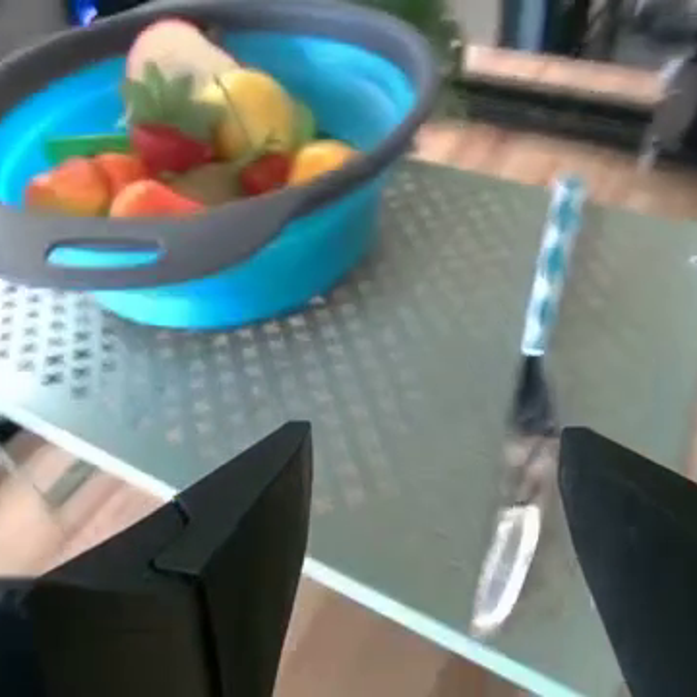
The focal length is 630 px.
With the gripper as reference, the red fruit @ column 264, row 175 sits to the left.
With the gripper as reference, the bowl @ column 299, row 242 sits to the left.
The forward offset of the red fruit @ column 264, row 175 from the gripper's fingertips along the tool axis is 16.2 cm.
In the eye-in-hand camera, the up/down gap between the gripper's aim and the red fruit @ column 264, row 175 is 3.7 cm up.
